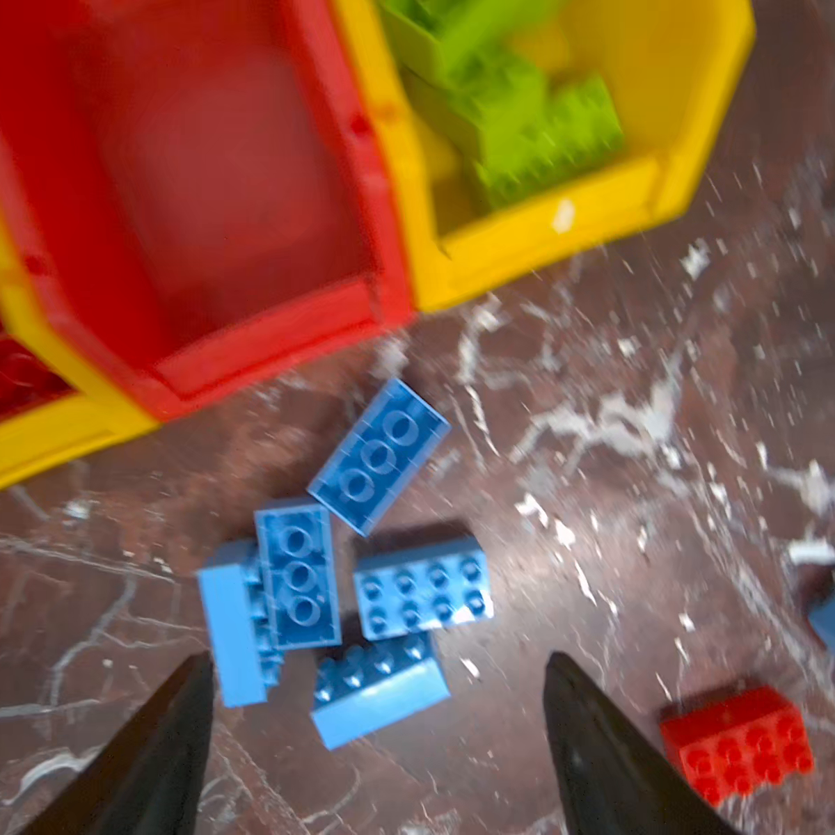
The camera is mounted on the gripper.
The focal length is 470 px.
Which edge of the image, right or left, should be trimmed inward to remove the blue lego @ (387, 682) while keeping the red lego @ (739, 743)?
left
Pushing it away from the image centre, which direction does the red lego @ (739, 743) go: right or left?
right
